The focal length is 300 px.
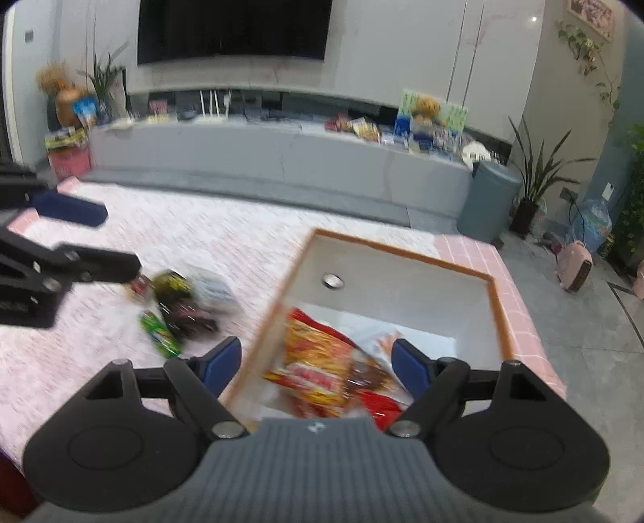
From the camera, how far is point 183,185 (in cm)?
149.2

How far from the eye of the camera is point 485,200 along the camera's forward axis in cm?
125.1

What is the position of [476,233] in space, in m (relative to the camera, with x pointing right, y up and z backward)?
(0.800, 0.188, -1.368)

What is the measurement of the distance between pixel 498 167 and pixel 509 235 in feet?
1.635

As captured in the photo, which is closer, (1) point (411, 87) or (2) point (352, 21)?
(2) point (352, 21)

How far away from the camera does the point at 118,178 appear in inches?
59.92

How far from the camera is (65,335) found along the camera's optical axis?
0.284 m

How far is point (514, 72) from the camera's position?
3.734 ft

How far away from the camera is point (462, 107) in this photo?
1354 mm

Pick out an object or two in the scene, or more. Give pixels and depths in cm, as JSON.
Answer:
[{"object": "red-and-yellow packet", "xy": [317, 362], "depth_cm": 25.4}, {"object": "dark packet", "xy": [181, 309], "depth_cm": 32.0}, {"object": "long grey cabinet", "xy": [281, 160], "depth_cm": 150.1}, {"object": "dark TV", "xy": [233, 28], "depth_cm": 117.6}, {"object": "green packet", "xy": [160, 334], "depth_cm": 29.7}]

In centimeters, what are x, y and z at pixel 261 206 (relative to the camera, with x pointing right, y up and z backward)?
(-11.0, 12.4, -56.8)

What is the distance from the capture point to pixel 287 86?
57.57 inches

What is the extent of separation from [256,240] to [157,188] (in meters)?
1.309

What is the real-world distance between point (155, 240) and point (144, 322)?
0.645 ft

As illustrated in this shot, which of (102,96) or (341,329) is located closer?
(341,329)

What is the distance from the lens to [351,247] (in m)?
0.317

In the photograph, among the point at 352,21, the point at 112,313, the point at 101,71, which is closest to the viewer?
the point at 112,313

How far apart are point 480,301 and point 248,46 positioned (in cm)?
164.5
